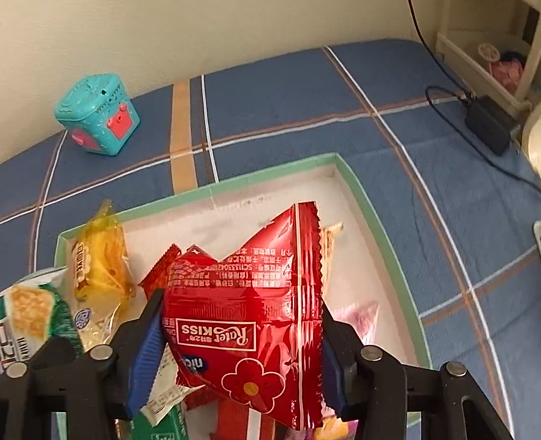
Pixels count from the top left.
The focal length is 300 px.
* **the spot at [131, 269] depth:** 25.7 centimetres.
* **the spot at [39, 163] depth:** 35.5 centimetres.
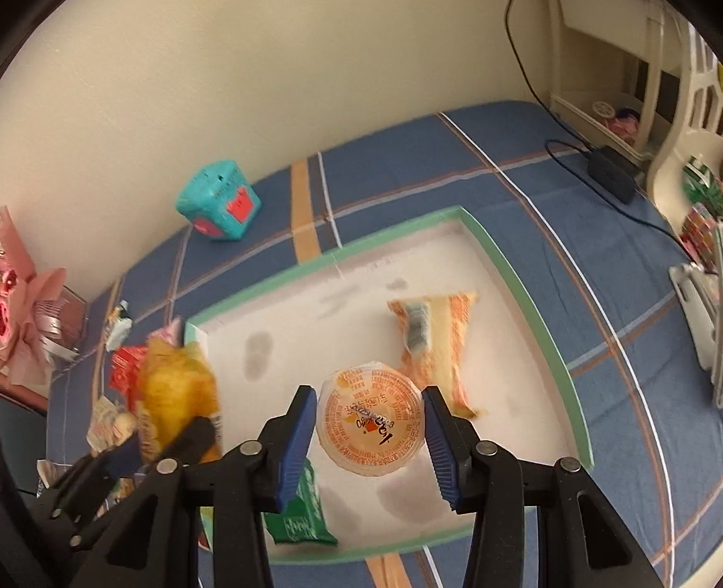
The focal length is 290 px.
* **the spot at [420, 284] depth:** 24.1 centimetres.
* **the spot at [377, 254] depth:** 25.9 centimetres.
